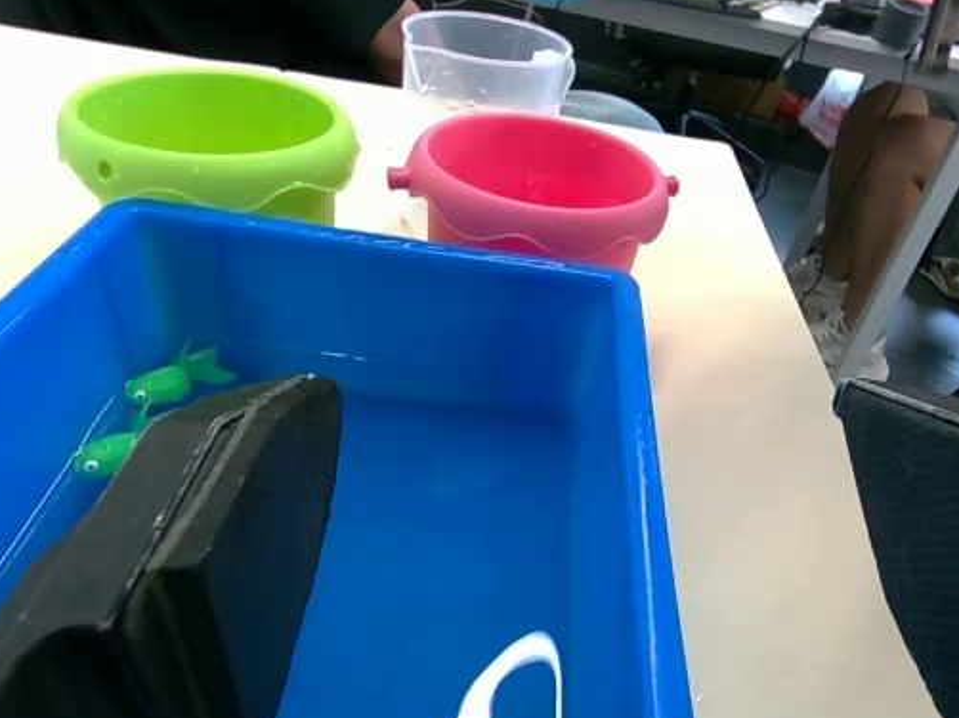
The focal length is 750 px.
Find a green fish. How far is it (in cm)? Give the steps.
Pixel: (165, 384)
Edges: (126, 396), (217, 361)
Size in the image = √((217 - 126)² + (396 - 361)²) = 97 px
Actual size ≈ 3.9 cm
Depth = focal length × actual size / size in the image = 750 × 3.9 / 97 = 30.2 cm
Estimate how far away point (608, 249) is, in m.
0.309
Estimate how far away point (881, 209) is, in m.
1.335
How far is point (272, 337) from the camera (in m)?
0.299
